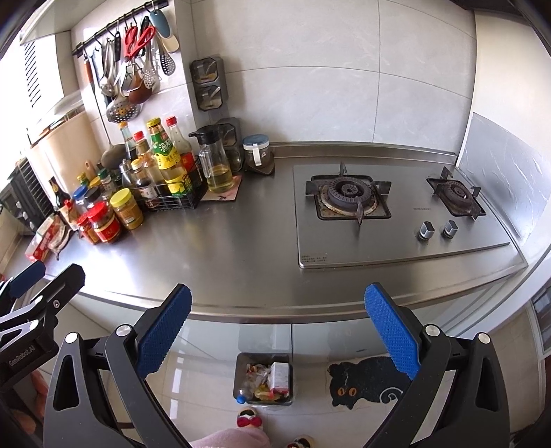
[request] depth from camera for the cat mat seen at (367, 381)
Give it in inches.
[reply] 31.6 in
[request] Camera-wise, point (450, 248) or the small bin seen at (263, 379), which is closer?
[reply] point (450, 248)
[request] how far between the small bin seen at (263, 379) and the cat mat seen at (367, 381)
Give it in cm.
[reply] 56.9 cm
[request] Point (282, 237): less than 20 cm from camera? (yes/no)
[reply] no
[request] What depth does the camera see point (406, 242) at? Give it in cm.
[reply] 42.8 cm
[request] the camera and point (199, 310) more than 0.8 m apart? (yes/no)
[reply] no
